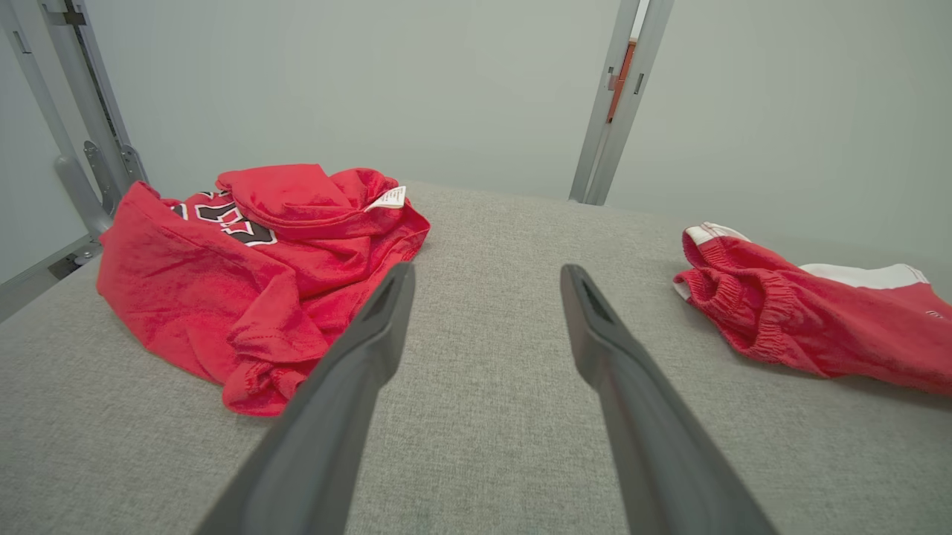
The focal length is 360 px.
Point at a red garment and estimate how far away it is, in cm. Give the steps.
Pixel: (242, 270)
Edge pixels: (159, 354), (319, 167)
Apparent size = √((319 - 159)² + (354 - 167)²) = 246 px
Actual size ≈ 16.6 cm
Depth = focal length × actual size / apparent size = 360 × 16.6 / 246 = 24.3 cm
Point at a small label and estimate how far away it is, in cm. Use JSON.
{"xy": [391, 199], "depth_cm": 28.2}
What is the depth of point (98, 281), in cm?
21.2
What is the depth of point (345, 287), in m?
0.252
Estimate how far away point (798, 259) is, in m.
0.392
